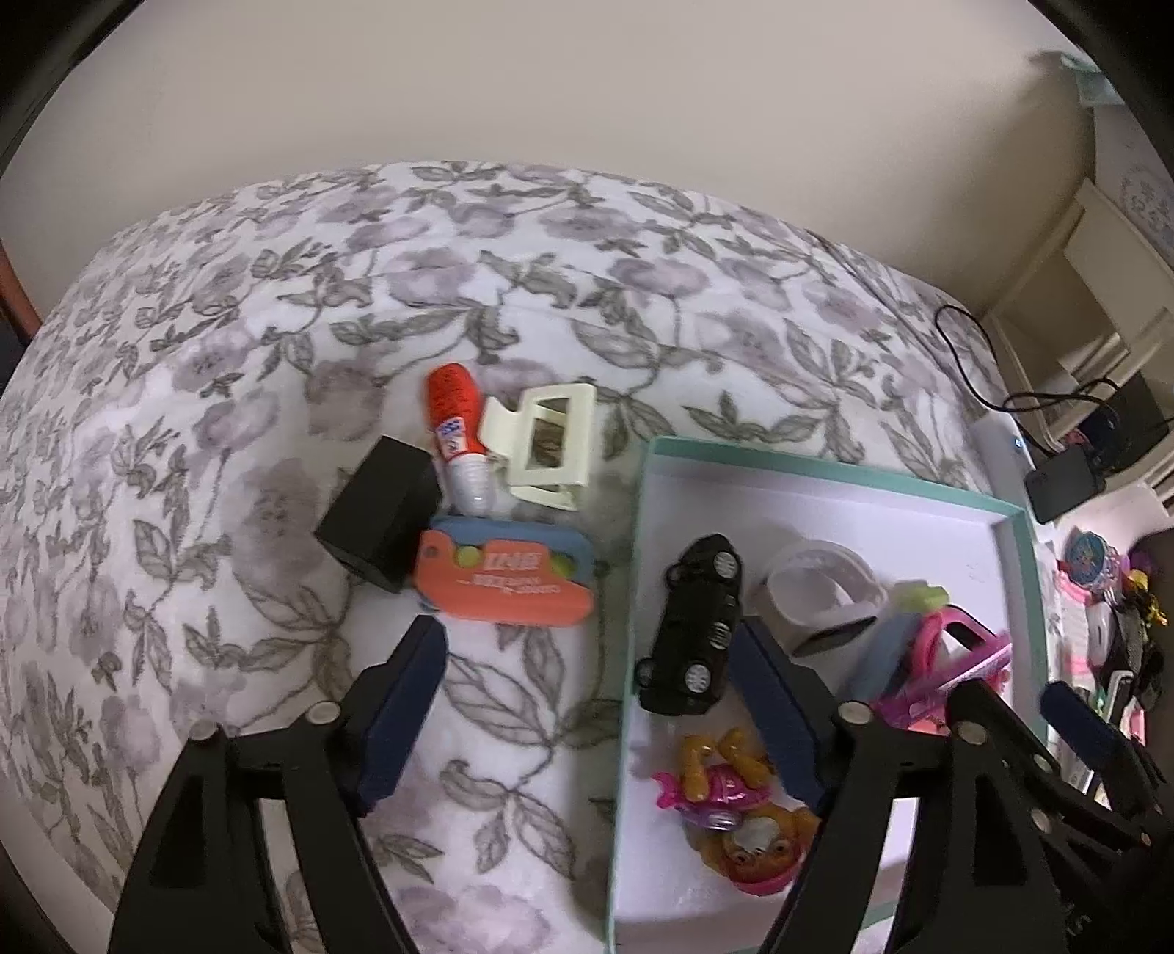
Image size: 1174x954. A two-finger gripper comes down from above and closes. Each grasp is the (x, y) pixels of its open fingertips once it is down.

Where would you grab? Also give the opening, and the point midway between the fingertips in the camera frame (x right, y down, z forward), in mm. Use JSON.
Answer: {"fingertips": [[385, 616], [459, 461]], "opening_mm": 75, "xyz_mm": [-68, 13, 180]}

